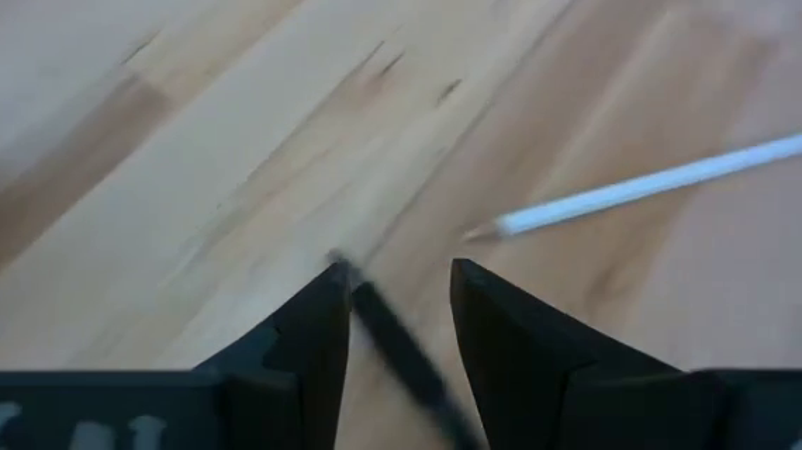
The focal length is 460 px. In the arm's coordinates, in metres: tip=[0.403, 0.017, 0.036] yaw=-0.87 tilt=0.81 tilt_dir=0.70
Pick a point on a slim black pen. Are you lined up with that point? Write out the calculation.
Slim black pen: at (393, 352)
Spot straight below the gripper: (390, 314)
Error right in the image ≈ 0.001 m
Error up in the image ≈ -0.011 m
Image right, in the arm's axes = (cos(yaw), sin(yaw)) = (cos(-0.87), sin(-0.87)) = (0.645, -0.764)
Image up, in the arm's axes = (-sin(yaw), cos(yaw)) = (0.764, 0.645)
Move = error right × image right + error up × image up = 0.001 × (0.645, -0.764) + (-0.011) × (0.764, 0.645) = (-0.008, -0.008) m
Goal = tip + move = (0.403, 0.017) + (-0.008, -0.008) = (0.395, 0.009) m
Distance to move = √((-0.008)² + (-0.008)²) = 0.011 m
Lined up (within 0.02 m)? 0.011 < 0.02, so yes
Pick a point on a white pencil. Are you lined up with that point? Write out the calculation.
White pencil: at (646, 186)
Spot straight below the gripper: (390, 314)
Error right in the image ≈ 0.092 m
Error up in the image ≈ 0.044 m
Image right, in the arm's axes = (cos(yaw), sin(yaw)) = (cos(-0.87), sin(-0.87)) = (0.645, -0.764)
Image up, in the arm's axes = (-sin(yaw), cos(yaw)) = (0.764, 0.645)
Move = error right × image right + error up × image up = 0.092 × (0.645, -0.764) + 0.044 × (0.764, 0.645) = (0.093, -0.042) m
Goal = tip + move = (0.403, 0.017) + (0.093, -0.042) = (0.496, -0.025) m
Distance to move = √(0.093² + (-0.042)²) = 0.102 m
Lined up (within 0.02 m)? 0.102 ≥ 0.02, so no
